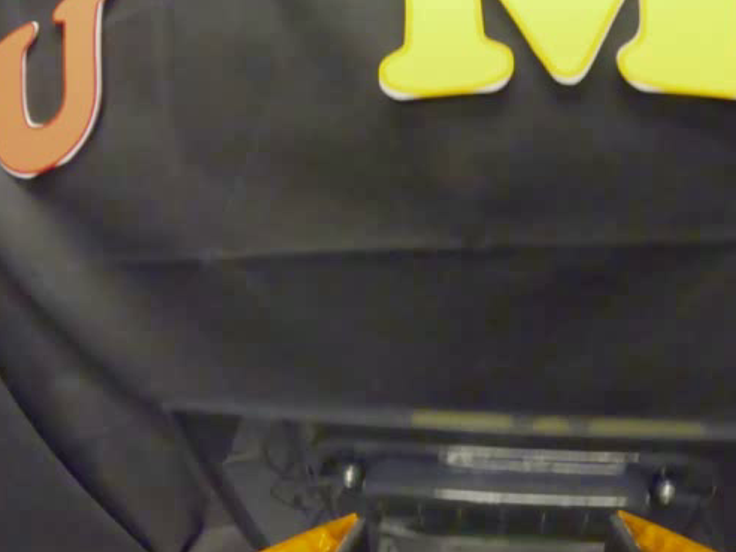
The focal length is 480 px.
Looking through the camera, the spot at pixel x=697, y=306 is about 44.0 cm away.
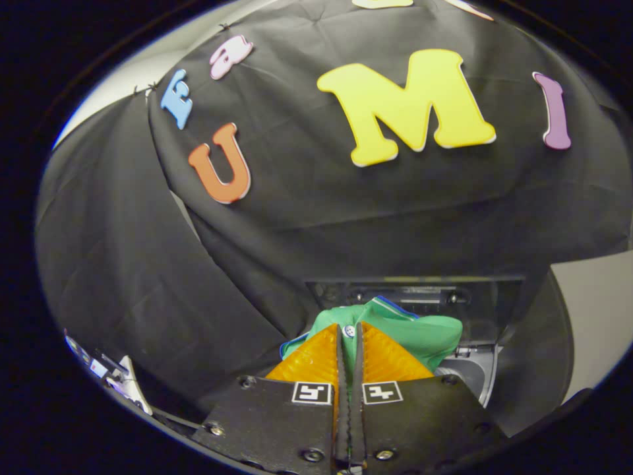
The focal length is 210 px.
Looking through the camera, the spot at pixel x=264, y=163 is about 60.1 cm away.
